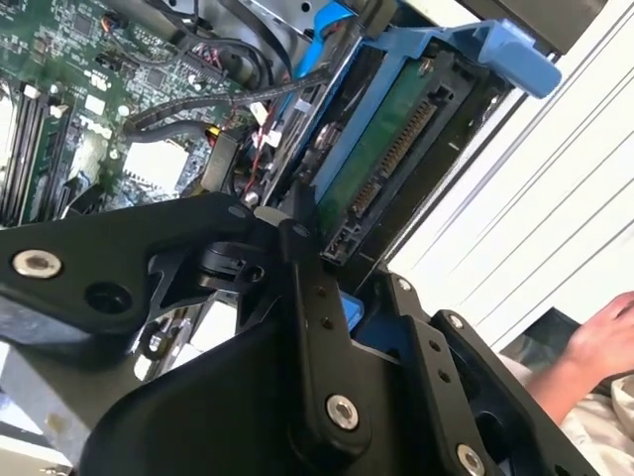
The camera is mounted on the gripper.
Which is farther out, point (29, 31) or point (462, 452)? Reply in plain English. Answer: Of point (29, 31) and point (462, 452), the one with the larger depth is point (29, 31).
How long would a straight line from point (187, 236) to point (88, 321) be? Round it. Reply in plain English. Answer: The vector from point (187, 236) to point (88, 321) has a length of 3cm.
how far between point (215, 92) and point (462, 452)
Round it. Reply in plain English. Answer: Measured in 3D, the distance from point (215, 92) to point (462, 452) is 30cm.
